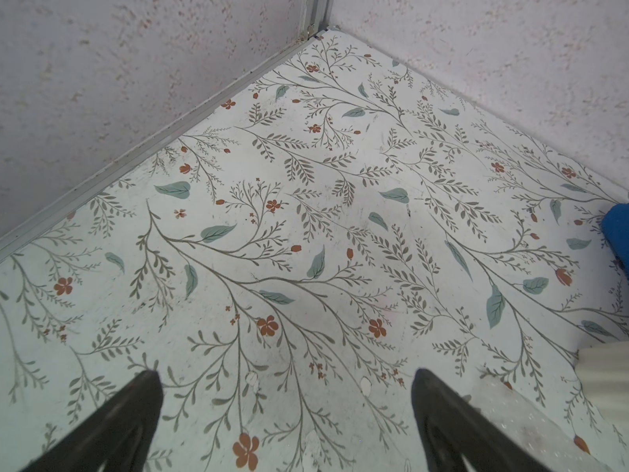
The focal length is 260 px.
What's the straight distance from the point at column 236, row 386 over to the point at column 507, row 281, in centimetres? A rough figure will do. 25 centimetres
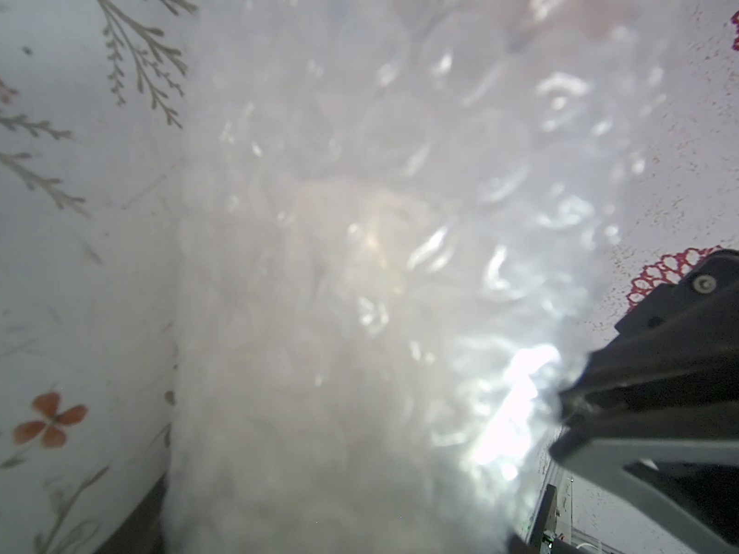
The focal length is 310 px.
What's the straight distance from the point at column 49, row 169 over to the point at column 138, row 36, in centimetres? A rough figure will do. 4 centimetres
